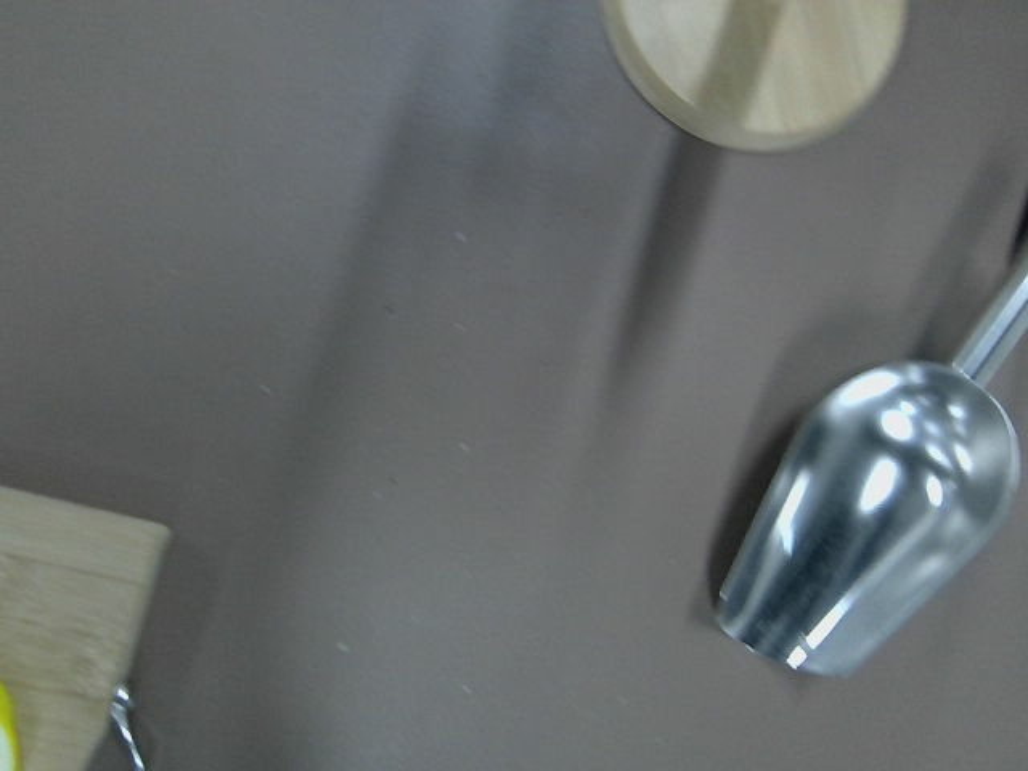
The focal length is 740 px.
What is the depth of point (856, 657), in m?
0.331
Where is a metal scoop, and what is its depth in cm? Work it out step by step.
Location: (893, 482)
Edge pixels: (830, 394), (981, 545)
Apparent size = √((981 - 830)² + (545 - 394)²) = 214 px
Physical size ≈ 9.7 cm
Distance from the camera = focal length × physical size / apparent size = 740 × 9.7 / 214 = 33.5 cm
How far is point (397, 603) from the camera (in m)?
0.316
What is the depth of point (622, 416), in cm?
33.6
